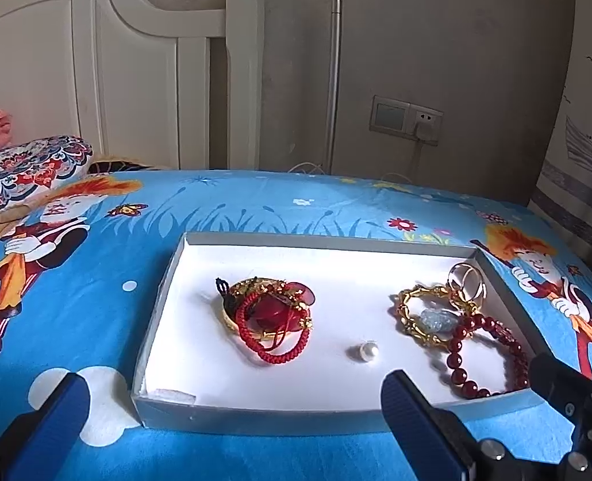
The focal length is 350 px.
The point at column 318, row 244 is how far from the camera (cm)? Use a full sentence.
The estimated depth of the point at column 318, row 244 from the camera is 31.8 cm.
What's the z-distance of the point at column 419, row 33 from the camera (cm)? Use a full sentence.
The distance between the lens and the point at column 419, row 33 is 70.1 cm.
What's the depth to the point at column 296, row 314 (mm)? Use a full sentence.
Measured from the camera, the point at column 296, row 314 is 235 mm away.
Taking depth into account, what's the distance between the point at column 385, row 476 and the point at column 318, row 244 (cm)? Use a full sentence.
From the point at column 385, row 476 to the point at column 318, row 244 it is 20.2 cm.
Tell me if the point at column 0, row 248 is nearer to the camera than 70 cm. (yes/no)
Yes
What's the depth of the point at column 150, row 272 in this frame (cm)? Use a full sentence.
The depth of the point at column 150, row 272 is 29.9 cm.
